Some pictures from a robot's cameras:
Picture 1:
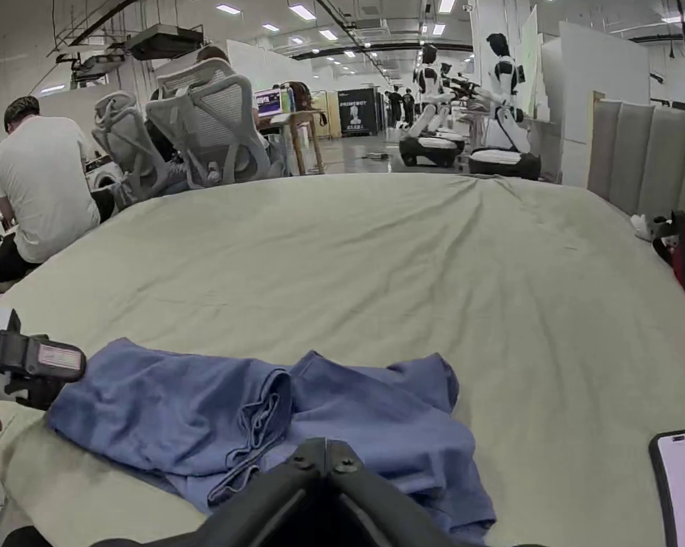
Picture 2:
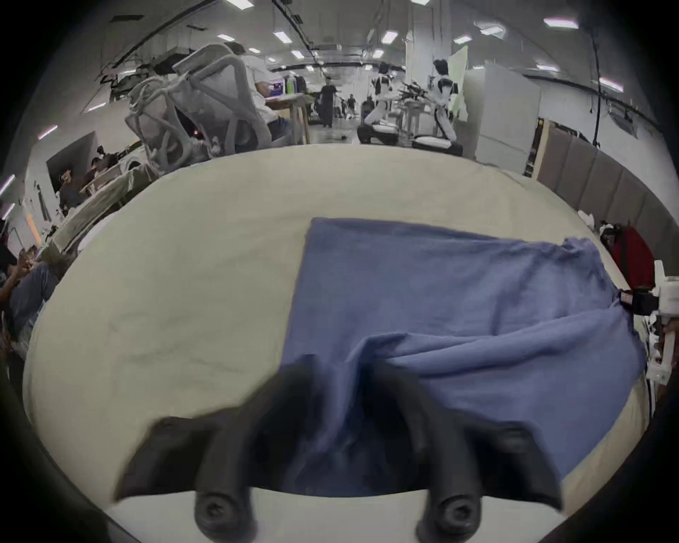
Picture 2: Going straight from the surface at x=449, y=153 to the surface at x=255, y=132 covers two hundred forty-eight centimetres.
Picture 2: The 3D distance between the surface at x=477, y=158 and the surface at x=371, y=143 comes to one hundred seventy-four centimetres.
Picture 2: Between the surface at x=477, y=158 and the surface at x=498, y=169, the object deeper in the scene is the surface at x=477, y=158.
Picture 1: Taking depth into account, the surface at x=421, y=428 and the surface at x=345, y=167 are four hundred seven centimetres apart.
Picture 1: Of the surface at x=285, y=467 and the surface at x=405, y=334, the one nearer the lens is the surface at x=285, y=467.
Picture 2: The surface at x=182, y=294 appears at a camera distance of seventeen centimetres.
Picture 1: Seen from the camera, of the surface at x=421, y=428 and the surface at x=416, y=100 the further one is the surface at x=416, y=100.
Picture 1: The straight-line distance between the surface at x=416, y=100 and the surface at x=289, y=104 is two hundred twenty centimetres.
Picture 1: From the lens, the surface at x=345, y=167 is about three hundred ninety-four centimetres away.
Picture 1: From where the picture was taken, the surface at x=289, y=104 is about one hundred eighty-six centimetres away.
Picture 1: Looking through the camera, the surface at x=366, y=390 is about nineteen centimetres away.
